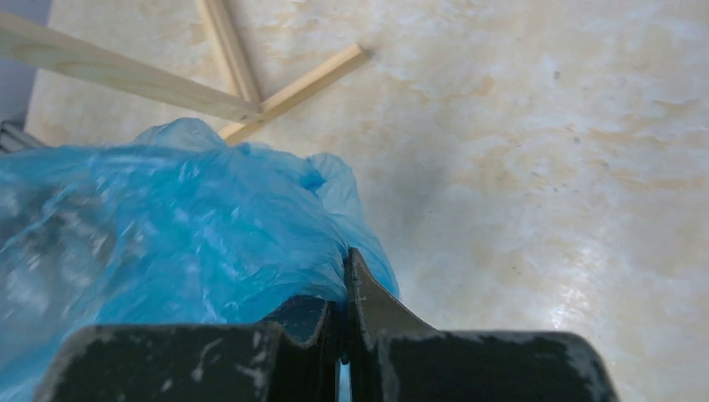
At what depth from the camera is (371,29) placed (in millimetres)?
358

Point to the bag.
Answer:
(167,227)

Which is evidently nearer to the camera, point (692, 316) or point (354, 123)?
point (692, 316)

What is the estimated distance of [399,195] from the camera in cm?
35.0

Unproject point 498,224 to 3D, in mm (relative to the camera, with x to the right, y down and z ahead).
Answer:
(126, 18, 315)

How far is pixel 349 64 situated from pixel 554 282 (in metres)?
0.270

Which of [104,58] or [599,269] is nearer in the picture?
[104,58]

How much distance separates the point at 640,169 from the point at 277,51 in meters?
0.360

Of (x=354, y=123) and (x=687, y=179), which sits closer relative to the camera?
(x=687, y=179)

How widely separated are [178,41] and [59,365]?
0.524 m

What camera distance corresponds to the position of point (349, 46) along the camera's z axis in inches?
13.57

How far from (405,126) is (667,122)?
0.665ft

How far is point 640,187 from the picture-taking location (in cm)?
27.5

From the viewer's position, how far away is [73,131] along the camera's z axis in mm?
549

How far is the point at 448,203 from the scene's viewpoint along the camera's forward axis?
0.331 meters

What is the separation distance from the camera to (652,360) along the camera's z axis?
0.273 metres

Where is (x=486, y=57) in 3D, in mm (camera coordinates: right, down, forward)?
(116, -129, 317)

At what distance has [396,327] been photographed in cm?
7.3
